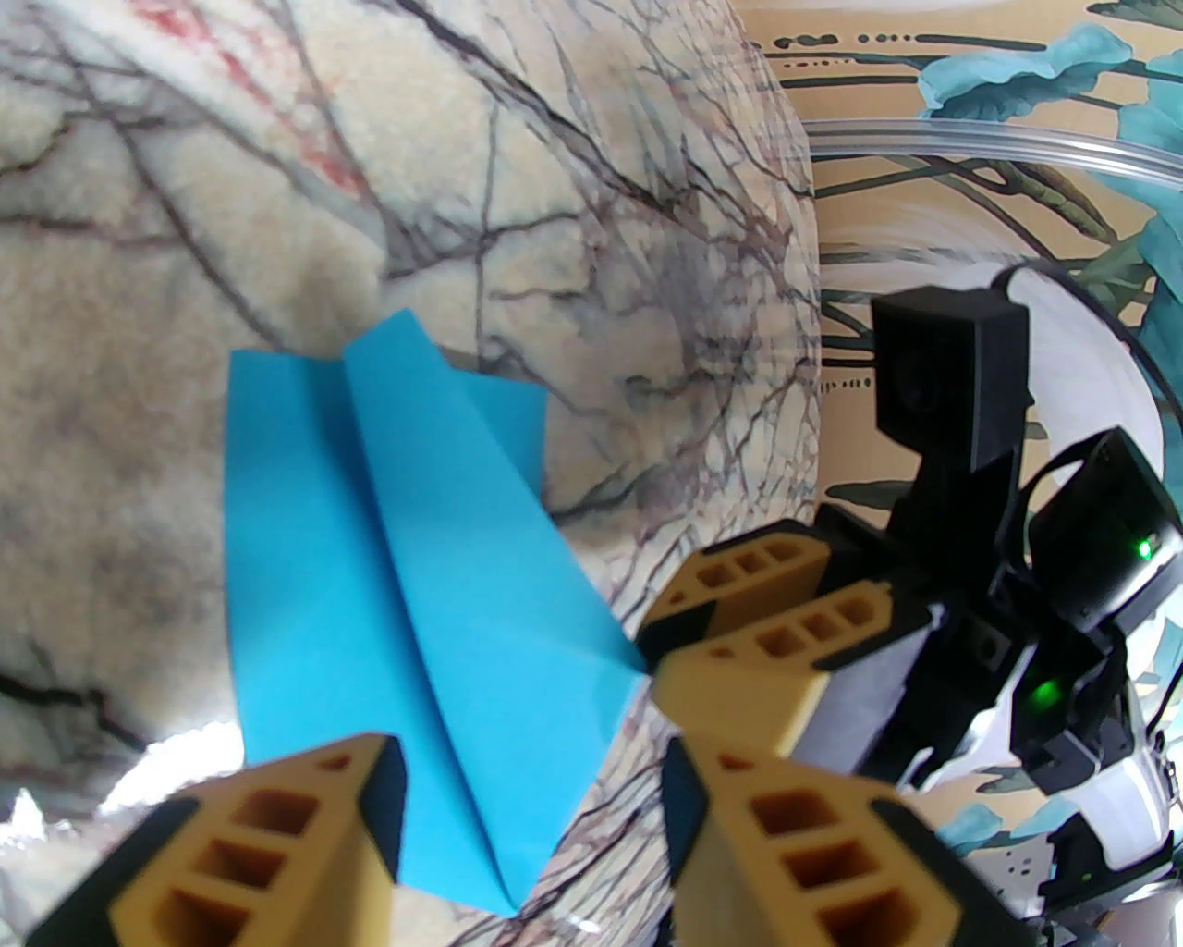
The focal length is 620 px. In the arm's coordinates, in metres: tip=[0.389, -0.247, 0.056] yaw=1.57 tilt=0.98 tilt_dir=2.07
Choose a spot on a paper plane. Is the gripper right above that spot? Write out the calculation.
Paper plane: pixel (408, 573)
Where the gripper would land: (319, 663)
Gap right in the picture ≈ 0.018 m
Gap up in the picture ≈ 0.019 m
Picture right, in the arm's axes = (cos(yaw), sin(yaw)) = (cos(1.57), sin(1.57)) = (0.001, 1.000)
Picture up, in the arm's axes = (-sin(yaw), cos(yaw)) = (-1.000, 0.001)
Move = gap right × picture right + gap up × picture up = 0.018 × (0.001, 1.000) + 0.019 × (-1.000, 0.001) = (-0.019, 0.018) m
Target = tip + move = (0.389, -0.247) + (-0.019, 0.018) = (0.370, -0.229) m
Length of the move = √((-0.019)² + 0.018²) = 0.026 m
Lined up (within 0.02 m)? 0.026 ≥ 0.02, so no
